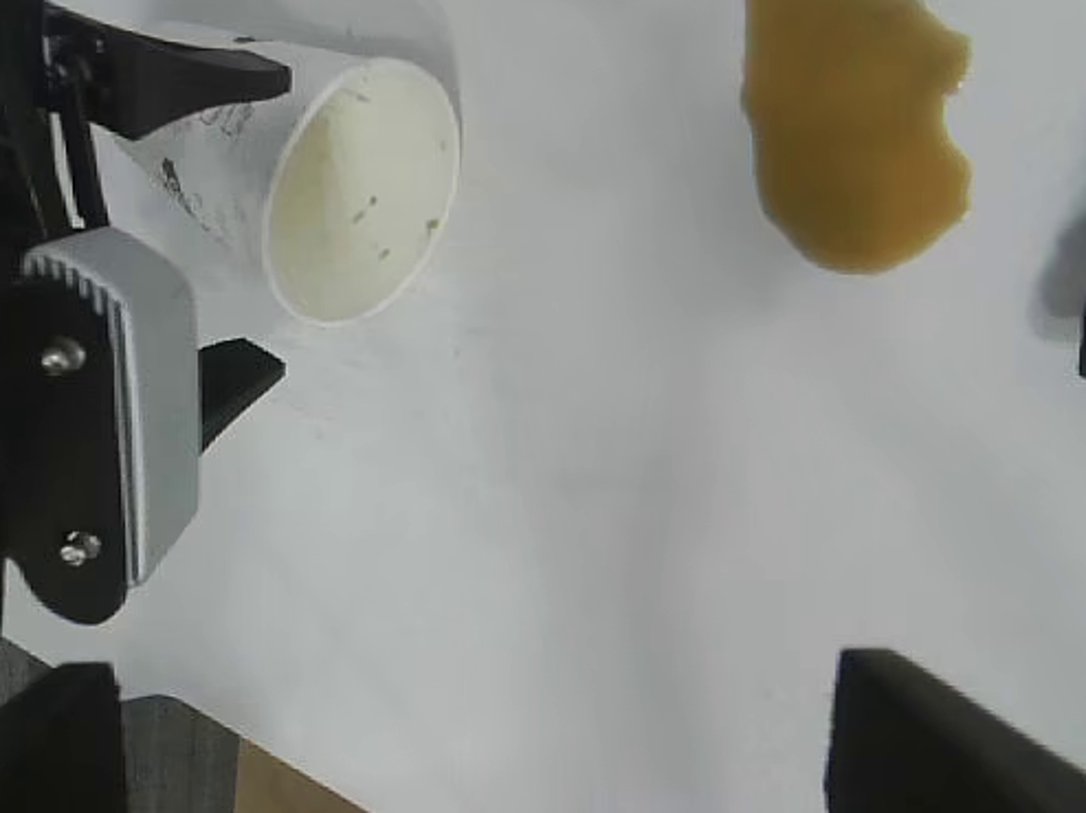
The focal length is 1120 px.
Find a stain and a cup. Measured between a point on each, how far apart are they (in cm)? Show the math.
Stain: pixel (856, 69), depth ≈ 31.0 cm
Cup: pixel (344, 146), depth ≈ 37.1 cm
Gap across the image ≈ 14.6 cm
Depth gap = 37.1 − 31.0 = 6.1 cm
Total distance = √(gap across the image² + depth gap²) = √(14.6² + 6.1²) = 15.8 cm
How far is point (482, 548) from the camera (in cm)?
40.0
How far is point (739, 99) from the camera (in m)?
0.335
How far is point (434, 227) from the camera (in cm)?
39.5
